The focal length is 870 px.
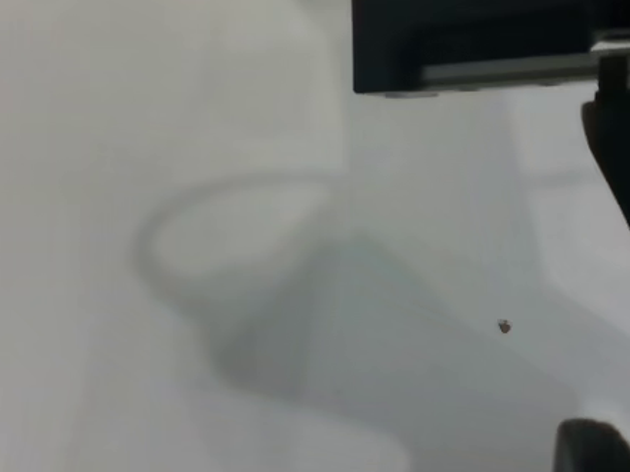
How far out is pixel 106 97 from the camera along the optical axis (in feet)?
0.991

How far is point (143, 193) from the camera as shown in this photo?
28.8 centimetres

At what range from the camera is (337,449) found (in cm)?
25.8

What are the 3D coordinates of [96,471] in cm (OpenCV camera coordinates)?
(-6.1, 6.6, 24.9)

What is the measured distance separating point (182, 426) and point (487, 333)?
10.0 cm

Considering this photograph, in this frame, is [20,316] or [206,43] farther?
[206,43]

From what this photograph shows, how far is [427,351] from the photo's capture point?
0.274 metres

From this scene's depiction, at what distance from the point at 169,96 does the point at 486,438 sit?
0.508ft

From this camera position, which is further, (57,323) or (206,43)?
(206,43)

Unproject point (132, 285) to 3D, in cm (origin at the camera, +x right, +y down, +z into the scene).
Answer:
(-5.6, 1.5, 27.4)

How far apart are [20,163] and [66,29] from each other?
53mm

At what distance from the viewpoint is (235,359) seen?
26.7cm

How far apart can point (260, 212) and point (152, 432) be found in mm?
79

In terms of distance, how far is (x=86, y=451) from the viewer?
251mm

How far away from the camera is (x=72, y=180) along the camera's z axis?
28.8 centimetres

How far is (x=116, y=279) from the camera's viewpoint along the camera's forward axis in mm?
274

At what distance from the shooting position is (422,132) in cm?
30.9

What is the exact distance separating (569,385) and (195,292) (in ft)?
0.402

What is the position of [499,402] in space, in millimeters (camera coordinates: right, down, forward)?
(58, 52, 269)

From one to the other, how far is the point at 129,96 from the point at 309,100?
0.060 m
